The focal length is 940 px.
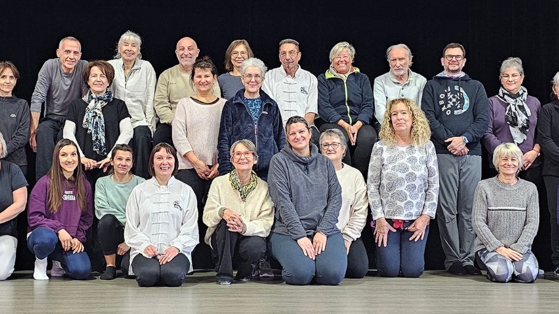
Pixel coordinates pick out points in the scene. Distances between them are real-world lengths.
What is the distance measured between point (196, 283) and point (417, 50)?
126 inches

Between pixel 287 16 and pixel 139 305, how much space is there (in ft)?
12.3

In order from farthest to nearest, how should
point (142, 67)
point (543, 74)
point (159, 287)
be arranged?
point (543, 74) → point (142, 67) → point (159, 287)

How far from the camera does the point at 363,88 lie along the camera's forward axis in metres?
5.91

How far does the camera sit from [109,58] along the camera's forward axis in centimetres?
741

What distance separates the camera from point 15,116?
5760 millimetres

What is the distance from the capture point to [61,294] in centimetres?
470

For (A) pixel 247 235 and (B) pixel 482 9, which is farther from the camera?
(B) pixel 482 9

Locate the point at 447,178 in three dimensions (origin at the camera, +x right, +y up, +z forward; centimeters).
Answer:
(104, -13, 577)

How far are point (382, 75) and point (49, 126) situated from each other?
2.11 metres

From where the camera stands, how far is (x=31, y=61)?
7263 millimetres

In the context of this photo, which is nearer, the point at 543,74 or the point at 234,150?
the point at 234,150

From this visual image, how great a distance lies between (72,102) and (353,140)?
1.73 metres

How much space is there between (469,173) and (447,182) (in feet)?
0.48

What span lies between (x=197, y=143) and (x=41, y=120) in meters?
1.02

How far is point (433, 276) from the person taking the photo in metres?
5.61

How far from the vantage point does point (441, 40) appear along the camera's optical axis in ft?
24.7

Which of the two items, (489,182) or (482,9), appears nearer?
(489,182)

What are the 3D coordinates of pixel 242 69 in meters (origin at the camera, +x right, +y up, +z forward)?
(-0.22, 0.52, 5.56)

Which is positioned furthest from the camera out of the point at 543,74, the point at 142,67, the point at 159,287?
the point at 543,74

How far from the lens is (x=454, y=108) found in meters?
5.76

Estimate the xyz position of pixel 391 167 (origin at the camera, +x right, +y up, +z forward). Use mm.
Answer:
(665, -62, 5552)

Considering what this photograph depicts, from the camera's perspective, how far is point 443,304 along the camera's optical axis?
430 centimetres
